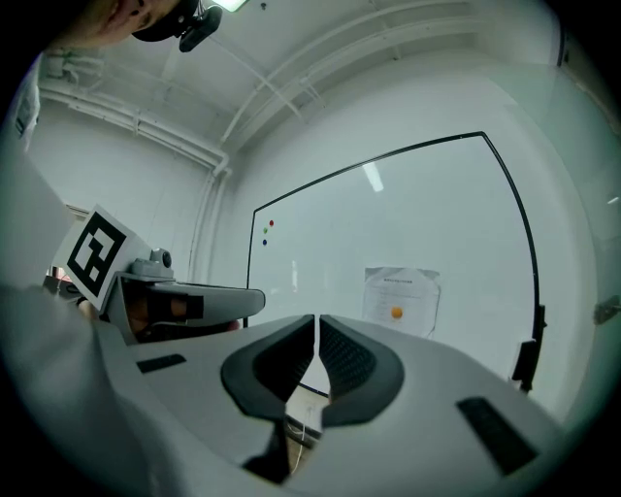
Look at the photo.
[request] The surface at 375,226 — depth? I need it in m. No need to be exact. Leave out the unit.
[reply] 0.43
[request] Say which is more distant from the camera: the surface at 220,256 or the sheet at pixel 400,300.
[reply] surface at 220,256
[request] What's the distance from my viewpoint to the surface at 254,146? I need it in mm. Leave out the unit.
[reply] 2005
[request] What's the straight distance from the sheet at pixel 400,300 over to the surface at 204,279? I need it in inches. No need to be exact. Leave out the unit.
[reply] 76
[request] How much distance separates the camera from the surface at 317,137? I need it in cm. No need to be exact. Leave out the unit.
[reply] 113
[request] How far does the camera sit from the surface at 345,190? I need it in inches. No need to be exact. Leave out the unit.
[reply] 20
